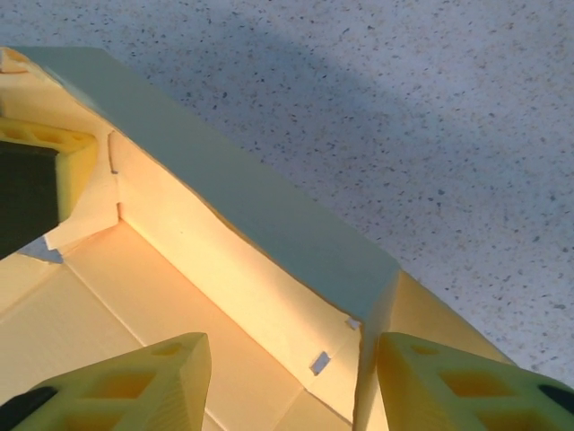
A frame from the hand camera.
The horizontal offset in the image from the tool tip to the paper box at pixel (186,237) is 2.1 inches to the left.
